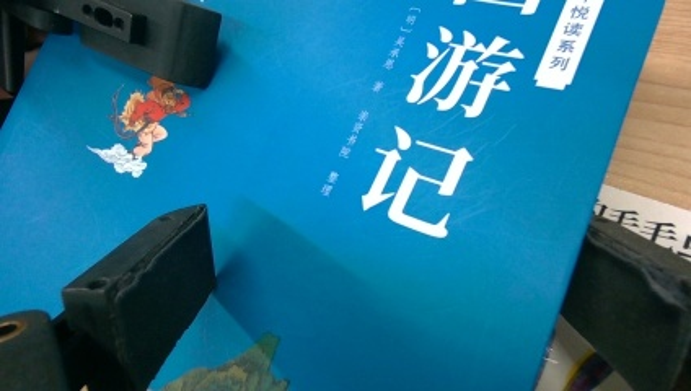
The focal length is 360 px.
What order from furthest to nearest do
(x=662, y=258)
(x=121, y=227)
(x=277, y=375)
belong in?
1. (x=121, y=227)
2. (x=277, y=375)
3. (x=662, y=258)

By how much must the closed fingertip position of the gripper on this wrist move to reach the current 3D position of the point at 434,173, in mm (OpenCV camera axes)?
(13, -12, -25)

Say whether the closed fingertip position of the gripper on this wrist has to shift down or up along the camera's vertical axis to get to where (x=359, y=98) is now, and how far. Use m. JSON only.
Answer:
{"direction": "up", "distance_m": 0.034}

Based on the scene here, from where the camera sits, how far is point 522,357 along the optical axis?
7.1cm

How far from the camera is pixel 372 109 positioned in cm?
9.8

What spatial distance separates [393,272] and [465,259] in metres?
0.01

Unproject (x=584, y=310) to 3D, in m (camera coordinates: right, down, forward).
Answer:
(0.049, 0.023, 0.071)

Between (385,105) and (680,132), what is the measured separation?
0.320ft

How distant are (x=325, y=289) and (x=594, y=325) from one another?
2.14 inches

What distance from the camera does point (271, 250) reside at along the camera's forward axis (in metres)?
0.09

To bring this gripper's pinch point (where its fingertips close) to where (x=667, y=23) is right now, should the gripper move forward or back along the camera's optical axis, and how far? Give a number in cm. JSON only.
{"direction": "forward", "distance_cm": 1.8}

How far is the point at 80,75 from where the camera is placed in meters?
0.13

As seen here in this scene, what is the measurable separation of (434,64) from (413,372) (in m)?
0.08

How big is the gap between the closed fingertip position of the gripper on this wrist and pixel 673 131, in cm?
10.1

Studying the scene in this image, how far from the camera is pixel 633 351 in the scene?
2.41 inches

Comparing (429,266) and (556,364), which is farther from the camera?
(556,364)

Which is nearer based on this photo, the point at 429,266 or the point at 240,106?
the point at 429,266

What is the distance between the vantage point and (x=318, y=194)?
86mm

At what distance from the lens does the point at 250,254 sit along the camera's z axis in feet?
0.28

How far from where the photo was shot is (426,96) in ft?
0.31

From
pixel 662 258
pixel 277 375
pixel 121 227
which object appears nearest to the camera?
pixel 662 258

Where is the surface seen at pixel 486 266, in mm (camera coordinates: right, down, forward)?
(28, 14, 70)

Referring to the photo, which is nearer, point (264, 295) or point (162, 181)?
point (264, 295)

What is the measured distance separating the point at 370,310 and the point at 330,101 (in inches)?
2.35

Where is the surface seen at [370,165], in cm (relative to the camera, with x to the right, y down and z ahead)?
(0.7, -0.8, 9.3)

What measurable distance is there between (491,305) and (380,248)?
0.080ft

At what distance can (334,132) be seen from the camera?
9.9cm
